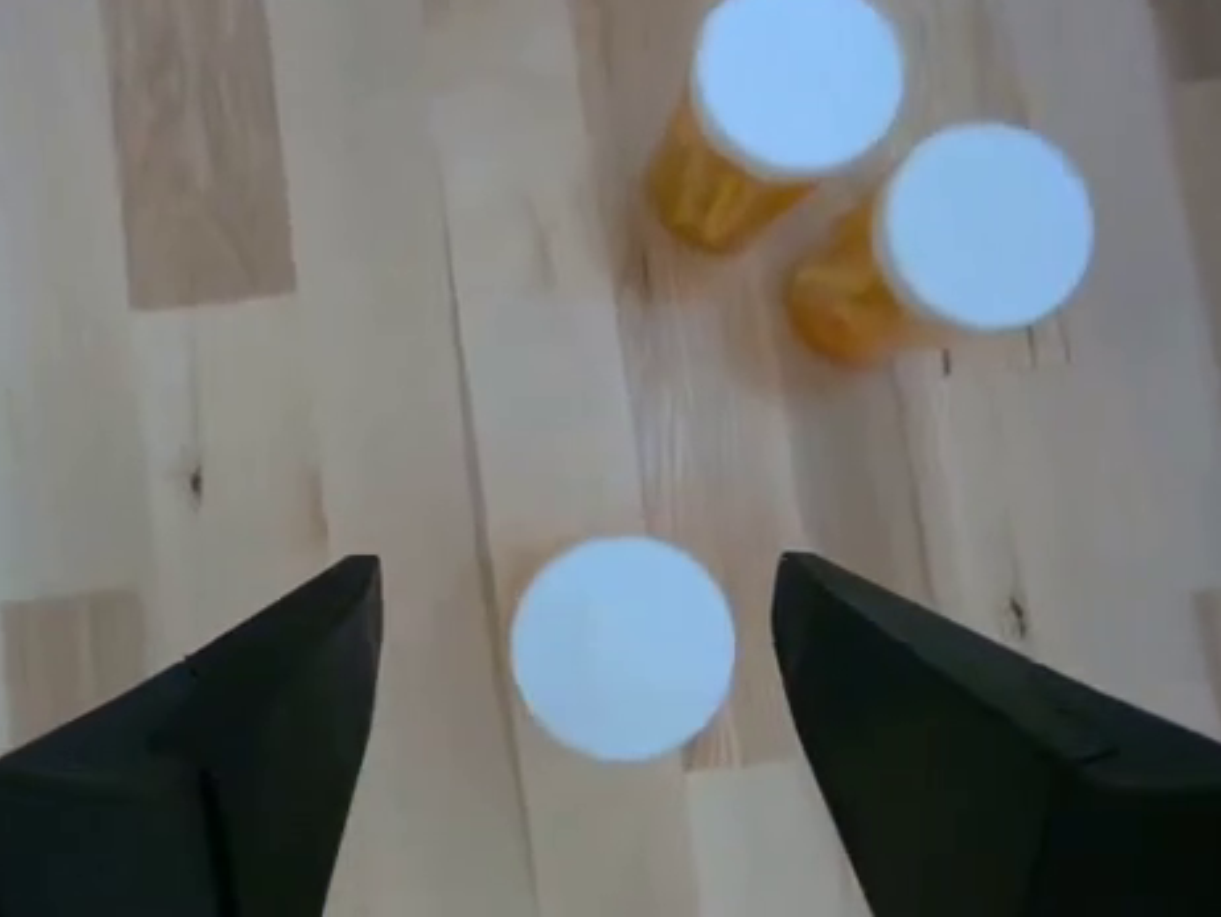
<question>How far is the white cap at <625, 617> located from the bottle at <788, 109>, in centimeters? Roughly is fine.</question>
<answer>11</answer>
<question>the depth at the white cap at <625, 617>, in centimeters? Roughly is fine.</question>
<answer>17</answer>
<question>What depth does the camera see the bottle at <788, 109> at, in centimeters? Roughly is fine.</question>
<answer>18</answer>
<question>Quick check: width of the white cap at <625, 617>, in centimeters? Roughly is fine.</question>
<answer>4</answer>
